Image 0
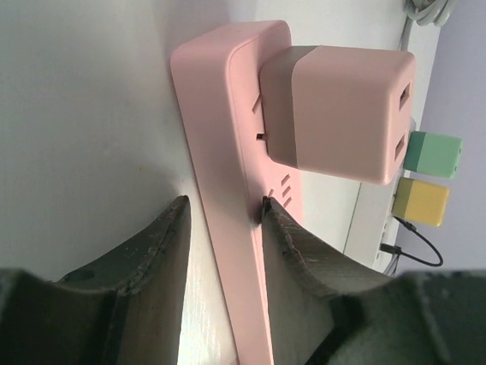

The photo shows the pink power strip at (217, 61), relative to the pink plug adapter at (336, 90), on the left.
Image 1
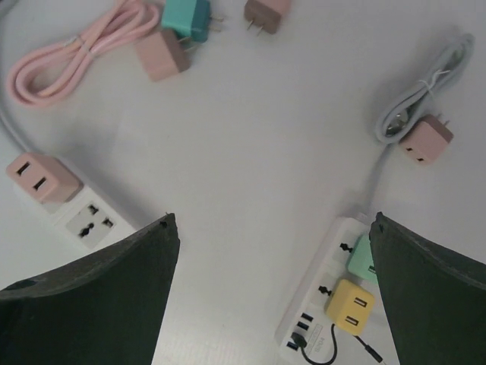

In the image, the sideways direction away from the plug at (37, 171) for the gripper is right.
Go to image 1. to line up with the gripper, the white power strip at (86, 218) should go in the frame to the right.
